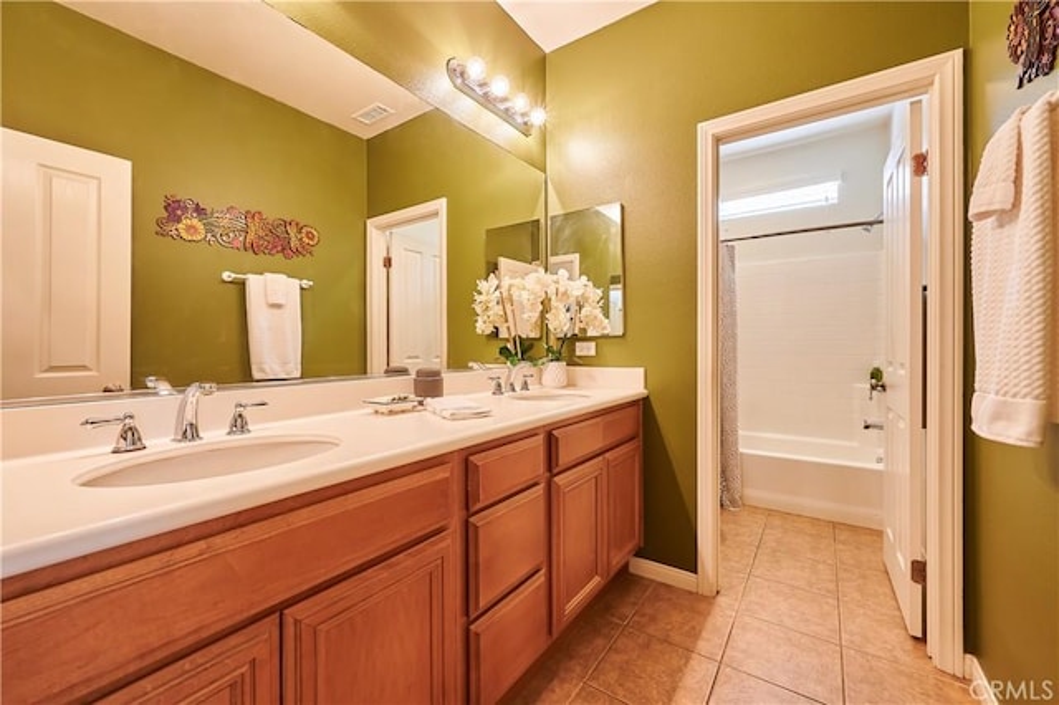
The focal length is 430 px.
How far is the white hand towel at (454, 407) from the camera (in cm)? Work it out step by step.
Edges: (426, 410), (490, 408)
Actual size ≈ 19.4 cm
Size in pixels = √((490 - 426)² + (410 - 408)²) = 64 px
Depth = focal length · actual size / size in pixels = 430 · 19.4 / 64 = 130.3 cm
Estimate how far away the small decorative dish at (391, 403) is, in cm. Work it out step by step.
Edges: (369, 408), (425, 400)
Actual size ≈ 18.0 cm
Size in pixels = √((425 - 369)² + (408 - 400)²) = 57 px
Depth = focal length · actual size / size in pixels = 430 · 18.0 / 57 = 135.8 cm
